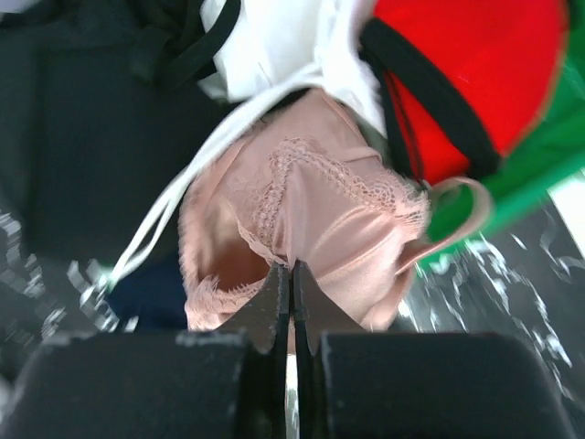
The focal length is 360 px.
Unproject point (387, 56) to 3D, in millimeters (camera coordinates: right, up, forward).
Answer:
(46, 85, 181)

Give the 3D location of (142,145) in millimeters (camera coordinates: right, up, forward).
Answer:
(-84, 42, 194)

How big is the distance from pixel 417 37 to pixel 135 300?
0.717 feet

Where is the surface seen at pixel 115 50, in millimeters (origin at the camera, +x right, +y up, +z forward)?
(-97, 93, 190)

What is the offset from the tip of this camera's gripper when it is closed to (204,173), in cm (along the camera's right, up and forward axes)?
(-4.2, 4.3, 2.0)

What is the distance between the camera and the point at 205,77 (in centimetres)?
19.9

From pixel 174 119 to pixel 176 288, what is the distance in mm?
101

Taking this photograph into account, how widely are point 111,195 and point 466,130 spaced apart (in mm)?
205

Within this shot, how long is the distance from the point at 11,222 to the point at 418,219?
1.140ft

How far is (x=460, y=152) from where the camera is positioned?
0.213 m

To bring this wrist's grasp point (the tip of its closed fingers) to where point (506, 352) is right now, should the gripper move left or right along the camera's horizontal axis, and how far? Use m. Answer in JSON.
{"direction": "right", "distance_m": 0.021}

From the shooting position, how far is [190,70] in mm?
189

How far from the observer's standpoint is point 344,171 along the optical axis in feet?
0.496

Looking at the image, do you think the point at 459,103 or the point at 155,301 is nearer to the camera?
the point at 459,103

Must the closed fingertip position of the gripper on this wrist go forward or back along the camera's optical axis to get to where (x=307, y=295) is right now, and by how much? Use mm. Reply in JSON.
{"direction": "back", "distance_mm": 46}

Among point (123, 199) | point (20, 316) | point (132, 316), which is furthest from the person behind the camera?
point (20, 316)

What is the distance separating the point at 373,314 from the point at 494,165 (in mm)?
124

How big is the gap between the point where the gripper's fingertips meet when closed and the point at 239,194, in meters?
0.038

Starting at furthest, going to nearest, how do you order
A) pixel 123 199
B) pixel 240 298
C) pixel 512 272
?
pixel 512 272 → pixel 123 199 → pixel 240 298

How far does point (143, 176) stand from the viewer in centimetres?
19.7

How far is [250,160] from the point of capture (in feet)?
0.523

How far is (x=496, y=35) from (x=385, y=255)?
12.8 cm

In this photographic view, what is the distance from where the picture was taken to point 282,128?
0.544 feet

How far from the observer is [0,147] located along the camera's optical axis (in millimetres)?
222

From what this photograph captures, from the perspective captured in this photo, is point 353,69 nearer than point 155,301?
Yes

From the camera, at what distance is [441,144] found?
0.678 ft
